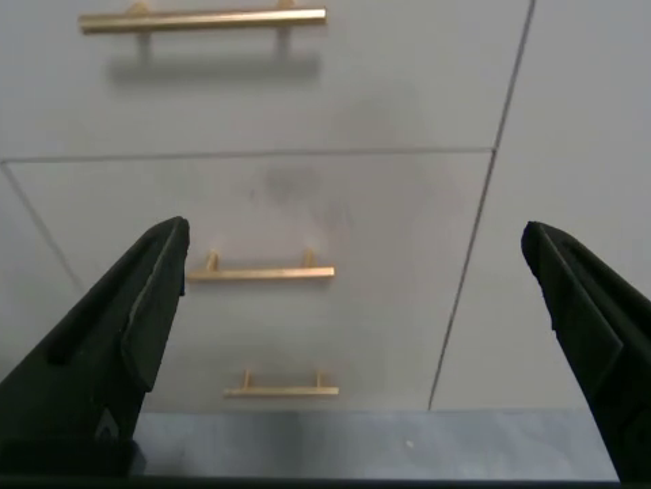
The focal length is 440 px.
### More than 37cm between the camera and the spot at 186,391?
Yes.

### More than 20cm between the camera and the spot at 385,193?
Yes.

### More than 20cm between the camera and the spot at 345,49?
Yes.

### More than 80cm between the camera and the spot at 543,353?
No.

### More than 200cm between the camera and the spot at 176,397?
No.

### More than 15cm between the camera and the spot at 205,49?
Yes.

